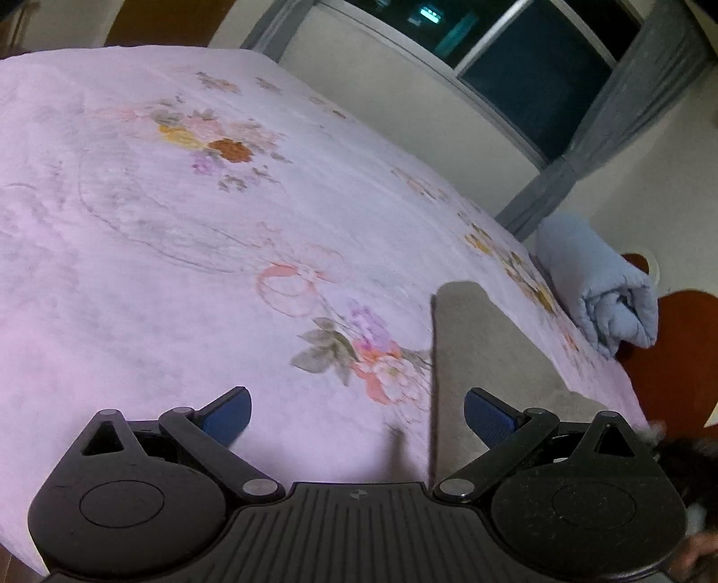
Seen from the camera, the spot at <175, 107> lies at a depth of 340 mm.
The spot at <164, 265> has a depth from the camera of 181 mm.
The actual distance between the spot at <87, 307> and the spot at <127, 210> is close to 96 mm.
